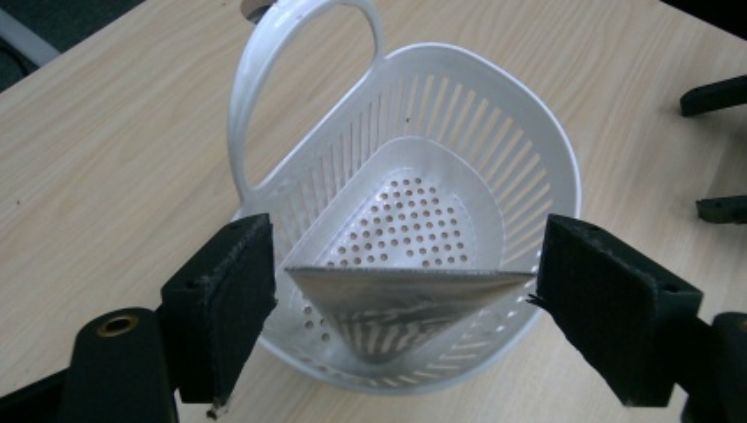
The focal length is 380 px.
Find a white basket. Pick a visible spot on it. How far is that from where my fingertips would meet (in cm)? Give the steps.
Where the fingertips would meet: at (408, 233), depth ≈ 11.2 cm
White basket: at (423, 180), depth ≈ 26.8 cm
Ahead = object depth − fingertip depth = 26.8 − 11.2 = 15.6 cm
Right of the fingertips ≈ 2.6 cm
Down from the fingertips ≈ -2.8 cm
Total distance = √(ahead² + right² + down²) = √(15.6² + 2.6² + (-2.8)²) = 16.1 cm
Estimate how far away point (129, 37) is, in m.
0.308
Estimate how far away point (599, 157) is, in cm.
29.1
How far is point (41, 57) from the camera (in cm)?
104.6
